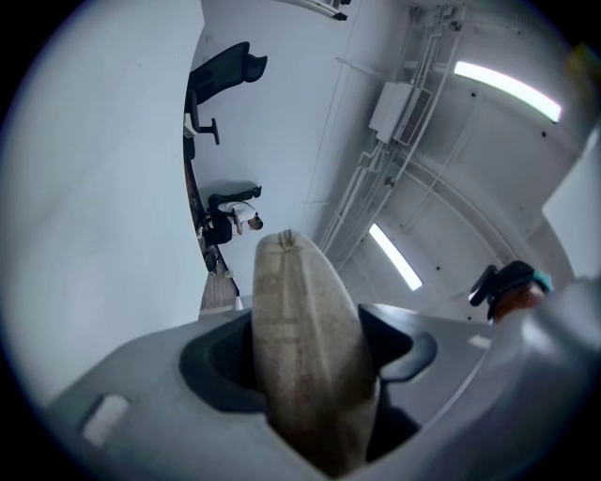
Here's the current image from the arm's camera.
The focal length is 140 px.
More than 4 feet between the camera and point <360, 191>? Yes.
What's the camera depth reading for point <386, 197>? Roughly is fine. 6 feet.
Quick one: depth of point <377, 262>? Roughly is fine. 11 feet.
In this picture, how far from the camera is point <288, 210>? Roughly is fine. 9 feet.
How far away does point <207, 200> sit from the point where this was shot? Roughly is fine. 7 feet.
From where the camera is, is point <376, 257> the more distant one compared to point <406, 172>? Yes.
